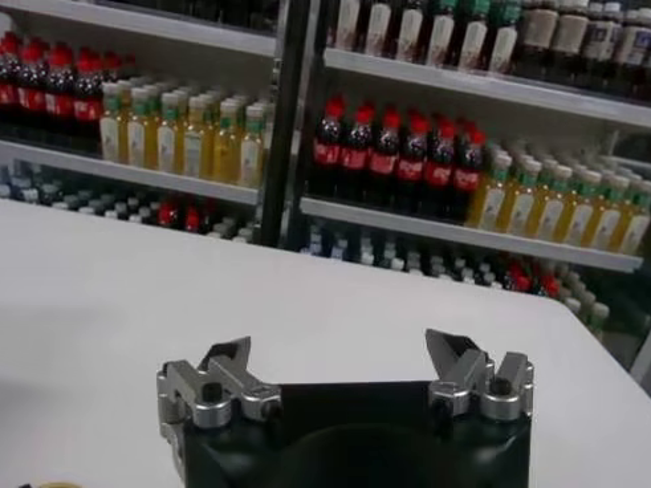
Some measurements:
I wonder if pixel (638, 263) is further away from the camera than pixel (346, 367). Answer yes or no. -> yes
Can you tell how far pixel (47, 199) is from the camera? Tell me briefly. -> Maybe 1223 mm.
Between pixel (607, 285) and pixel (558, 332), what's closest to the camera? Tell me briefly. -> Going with pixel (558, 332).
